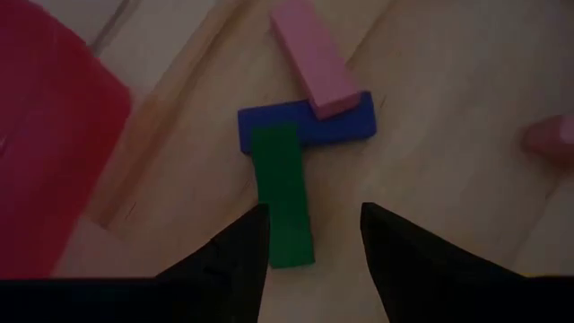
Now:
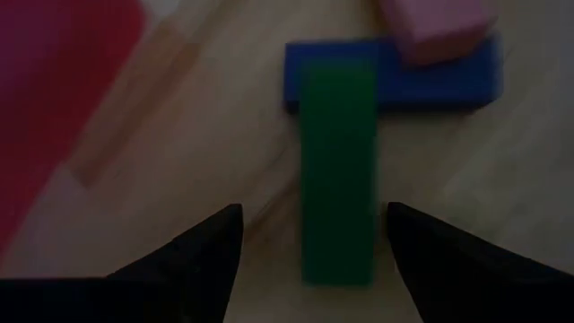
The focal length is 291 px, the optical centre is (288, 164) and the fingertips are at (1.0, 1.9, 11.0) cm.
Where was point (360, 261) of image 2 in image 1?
[302, 248]
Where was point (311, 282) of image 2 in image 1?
[276, 266]
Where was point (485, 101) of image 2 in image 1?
[370, 134]
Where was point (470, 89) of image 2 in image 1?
[358, 129]
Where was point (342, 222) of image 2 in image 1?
[288, 225]
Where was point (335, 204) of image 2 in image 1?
[282, 214]
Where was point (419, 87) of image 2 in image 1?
[326, 131]
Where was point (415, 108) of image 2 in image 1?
[327, 143]
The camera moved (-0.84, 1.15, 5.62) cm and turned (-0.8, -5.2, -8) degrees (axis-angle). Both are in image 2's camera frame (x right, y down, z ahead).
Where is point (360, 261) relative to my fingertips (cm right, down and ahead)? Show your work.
Same point in image 1: (302, 248)
Lens distortion: small
With the camera's turn undone = (302, 248) rotated by (0.8, 5.2, 8) degrees = (317, 247)
Shift in x = 317 - 360 = -43 px
Pixels from centre = 317 - 288 = 29 px
Depth = (focal length × move right - pixels from centre × move ahead) / shift = (291 × (-0.84) - 29 × 5.62) / (-43) = (-244.44 - 162.98) / (-43) = -407.42 / (-43) = 9.5 cm
Right of the camera = (x - centre x) × depth / focal length = (360 - 288) × 9.5 / 291 = 2.4 cm
Down from the camera = (y - centre y) × depth / focal length = (261 - 164) × 9.5 / 291 = 3.2 cm
Offset = (right, down, depth) - fingertips = (2.4, 3.2, 9.5) - (1.0, 1.9, 11.0) = (1.4, 1.3, -1.5) cm
If I closed now, would that point be between the fingertips? yes
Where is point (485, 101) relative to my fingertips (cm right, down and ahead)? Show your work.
Same point in image 1: (370, 134)
Lens distortion: small
With the camera's turn undone = (370, 134) rotated by (0.8, 5.2, 8) degrees = (403, 143)
Shift in x = 403 - 485 = -82 px
Pixels from centre = 403 - 288 = 115 px
Depth = (focal length × move right - pixels from centre × move ahead) / shift = (291 × (-0.84) - 115 × 5.62) / (-82) = (-244.44 - 646.3) / (-82) = -890.74 / (-82) = 10.9 cm
Right of the camera = (x - centre x) × depth / focal length = (485 - 288) × 10.9 / 291 = 7.4 cm
Down from the camera = (y - centre y) × depth / focal length = (101 - 164) × 10.9 / 291 = -2.4 cm
Offset = (right, down, depth) - fingertips = (7.4, -2.4, 10.9) - (1.0, 1.9, 11.0) = (6.4, -4.3, -0.1) cm
If I closed now, would that point be between the fingertips? no
